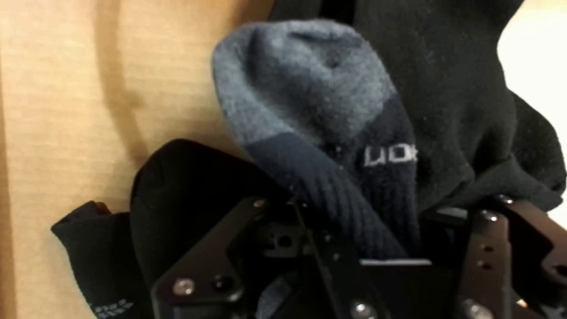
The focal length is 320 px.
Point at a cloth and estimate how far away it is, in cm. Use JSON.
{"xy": [312, 106], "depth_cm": 11.7}
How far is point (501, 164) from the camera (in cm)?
13.0
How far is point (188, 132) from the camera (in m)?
0.173
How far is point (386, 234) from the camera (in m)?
0.110
